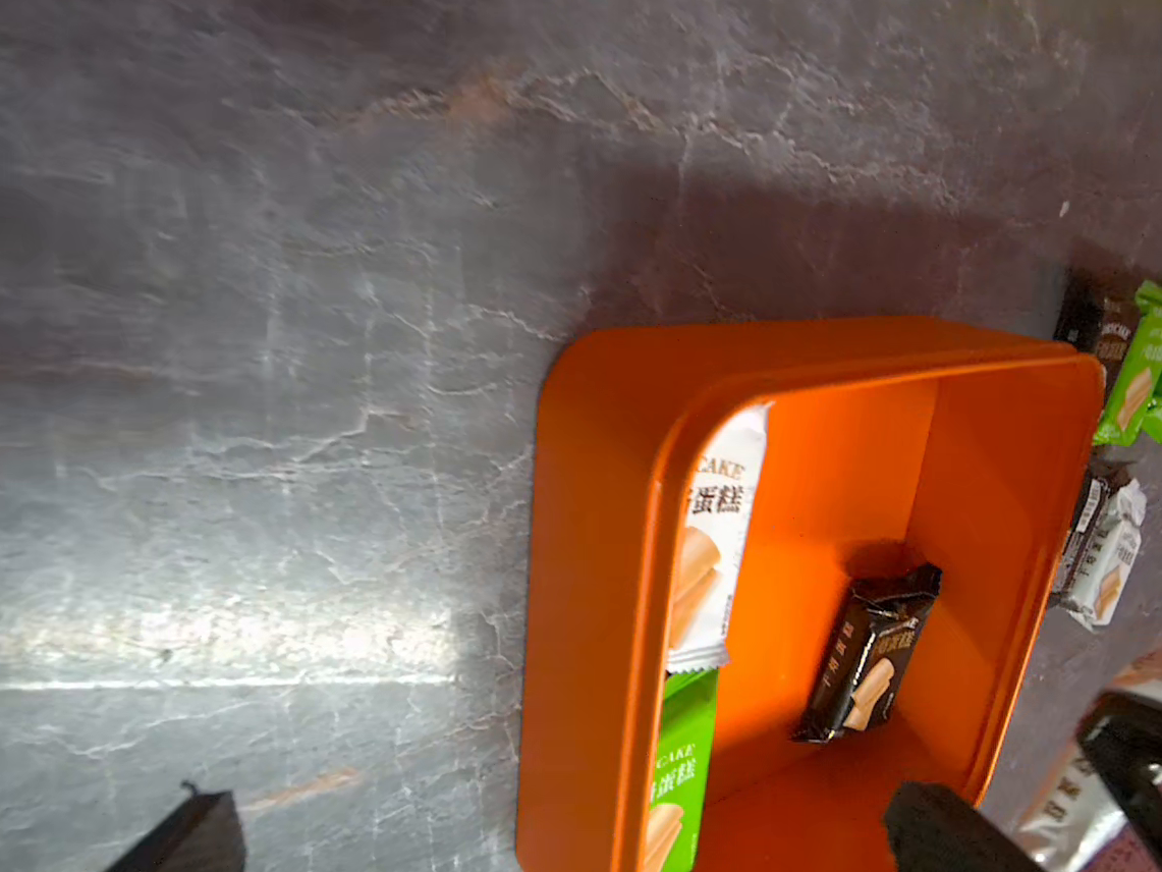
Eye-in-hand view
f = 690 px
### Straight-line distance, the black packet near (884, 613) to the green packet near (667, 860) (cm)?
It comes to 12.3 centimeters.

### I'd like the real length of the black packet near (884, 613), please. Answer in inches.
I'd say 2.7 inches.

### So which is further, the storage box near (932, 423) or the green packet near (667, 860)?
The storage box is the farther one.

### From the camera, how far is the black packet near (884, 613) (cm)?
Depth: 27.2 centimeters.

